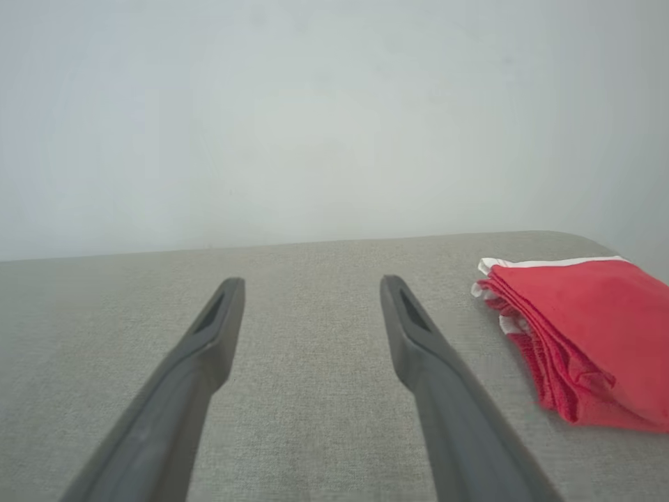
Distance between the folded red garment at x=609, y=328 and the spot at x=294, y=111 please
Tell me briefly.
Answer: Approximately 48.1 centimetres.
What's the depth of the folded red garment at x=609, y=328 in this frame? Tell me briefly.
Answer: Roughly 21.9 centimetres from the viewpoint.
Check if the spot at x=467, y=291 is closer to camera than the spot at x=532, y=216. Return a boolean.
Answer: true
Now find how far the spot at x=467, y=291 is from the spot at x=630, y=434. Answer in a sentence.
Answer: I get 16.4 centimetres.
